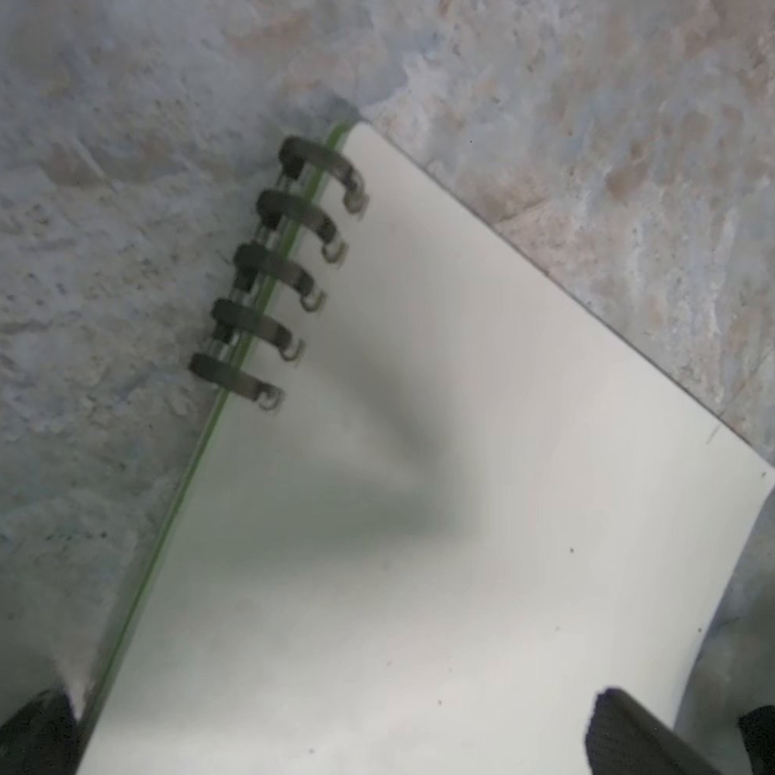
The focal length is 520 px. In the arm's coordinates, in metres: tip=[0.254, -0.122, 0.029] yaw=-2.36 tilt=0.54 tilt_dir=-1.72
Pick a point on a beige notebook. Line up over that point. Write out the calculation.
Beige notebook: pixel (458, 528)
Going straight down, the gripper lands at: (283, 643)
Offset right in the picture ≈ 0.047 m
Offset up in the picture ≈ 0.018 m
Picture right, in the arm's axes = (cos(yaw), sin(yaw)) = (cos(-2.36), sin(-2.36)) = (-0.710, -0.704)
Picture up, in the arm's axes = (-sin(yaw), cos(yaw)) = (0.704, -0.710)
Move = offset right · picture right + offset up · picture up = 0.047 · (-0.710, -0.704) + 0.018 · (0.704, -0.710) = (-0.021, -0.046) m
Target = tip + move = (0.254, -0.122) + (-0.021, -0.046) = (0.233, -0.168) m
Length of the move = √((-0.021)² + (-0.046)²) = 0.051 m
Lined up to begin with (within 0.02 m)? 0.051 ≥ 0.02, so no
